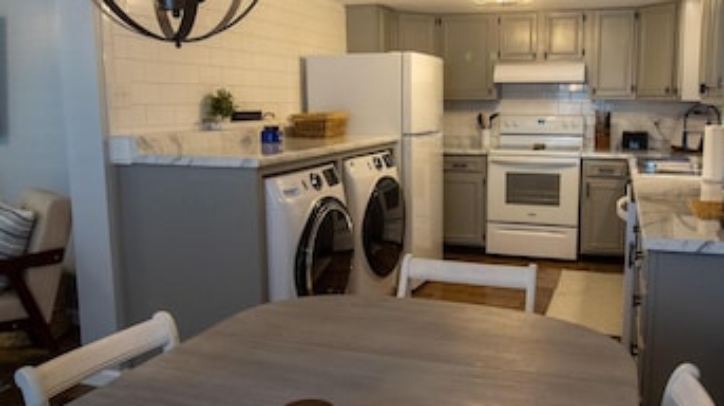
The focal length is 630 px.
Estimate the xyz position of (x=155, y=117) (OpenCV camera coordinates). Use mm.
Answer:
(-1036, -440, 3338)

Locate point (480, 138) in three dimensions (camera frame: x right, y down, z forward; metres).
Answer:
(1.14, -0.61, 5.82)

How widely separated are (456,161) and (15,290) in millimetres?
3438

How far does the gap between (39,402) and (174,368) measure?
0.84 ft

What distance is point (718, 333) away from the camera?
2008mm

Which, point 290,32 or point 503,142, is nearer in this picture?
point 290,32

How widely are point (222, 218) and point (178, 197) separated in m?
0.24

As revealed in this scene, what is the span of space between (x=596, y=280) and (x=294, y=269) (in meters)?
2.61

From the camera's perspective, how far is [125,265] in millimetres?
3226

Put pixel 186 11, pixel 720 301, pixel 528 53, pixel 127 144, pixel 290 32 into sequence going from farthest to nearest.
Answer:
pixel 528 53 → pixel 290 32 → pixel 127 144 → pixel 720 301 → pixel 186 11

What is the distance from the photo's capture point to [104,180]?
3.09 m

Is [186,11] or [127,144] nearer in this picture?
[186,11]

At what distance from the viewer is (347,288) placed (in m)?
3.67

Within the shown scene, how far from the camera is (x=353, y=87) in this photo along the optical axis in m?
4.56

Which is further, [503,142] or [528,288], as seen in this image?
[503,142]

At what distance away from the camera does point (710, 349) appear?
2022mm

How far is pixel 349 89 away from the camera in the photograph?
15.0 feet

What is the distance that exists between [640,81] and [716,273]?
3426mm

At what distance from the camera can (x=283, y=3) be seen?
4.38 m

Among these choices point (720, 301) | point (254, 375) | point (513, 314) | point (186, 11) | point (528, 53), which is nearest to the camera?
point (186, 11)

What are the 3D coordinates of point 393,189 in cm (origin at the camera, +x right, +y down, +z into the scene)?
(23, -9, 415)

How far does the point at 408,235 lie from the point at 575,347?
3.07 m

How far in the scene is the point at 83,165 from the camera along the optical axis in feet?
10.2
